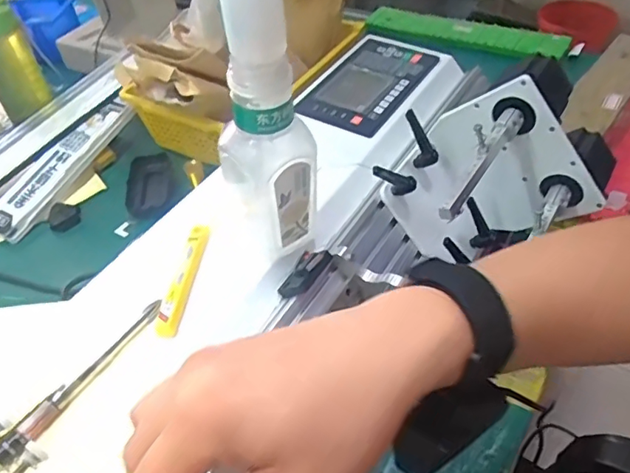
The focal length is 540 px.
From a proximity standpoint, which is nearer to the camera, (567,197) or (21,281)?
(567,197)

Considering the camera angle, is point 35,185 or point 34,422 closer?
point 34,422

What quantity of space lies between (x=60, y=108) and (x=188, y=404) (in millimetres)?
682

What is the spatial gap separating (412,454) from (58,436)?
216mm

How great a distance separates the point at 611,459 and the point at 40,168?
736mm

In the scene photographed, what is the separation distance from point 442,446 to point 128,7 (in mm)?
809

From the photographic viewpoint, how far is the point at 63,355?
38.4cm

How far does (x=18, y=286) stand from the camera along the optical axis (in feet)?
2.009

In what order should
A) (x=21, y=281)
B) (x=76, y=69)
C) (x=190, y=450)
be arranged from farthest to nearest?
(x=76, y=69) > (x=21, y=281) > (x=190, y=450)

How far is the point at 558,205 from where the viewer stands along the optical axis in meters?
0.464

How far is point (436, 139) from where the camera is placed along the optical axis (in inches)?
20.17

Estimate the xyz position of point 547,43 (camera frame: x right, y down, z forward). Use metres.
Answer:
(0.369, -0.306, 0.857)

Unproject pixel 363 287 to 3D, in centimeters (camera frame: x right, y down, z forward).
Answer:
(3.9, 4.1, 43.4)

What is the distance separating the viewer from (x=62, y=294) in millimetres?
593

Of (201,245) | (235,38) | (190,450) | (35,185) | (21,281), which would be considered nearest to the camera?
(190,450)

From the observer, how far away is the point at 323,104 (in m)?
0.555

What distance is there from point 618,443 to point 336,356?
45.1 cm

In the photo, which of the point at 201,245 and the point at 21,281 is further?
the point at 21,281

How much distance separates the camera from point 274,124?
0.345m

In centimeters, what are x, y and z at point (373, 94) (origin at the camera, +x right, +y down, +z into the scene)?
(6.1, -14.8, 56.5)

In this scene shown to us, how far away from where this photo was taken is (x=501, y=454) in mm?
437

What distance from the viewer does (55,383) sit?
0.372 meters

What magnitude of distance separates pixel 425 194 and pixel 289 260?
6.42 inches
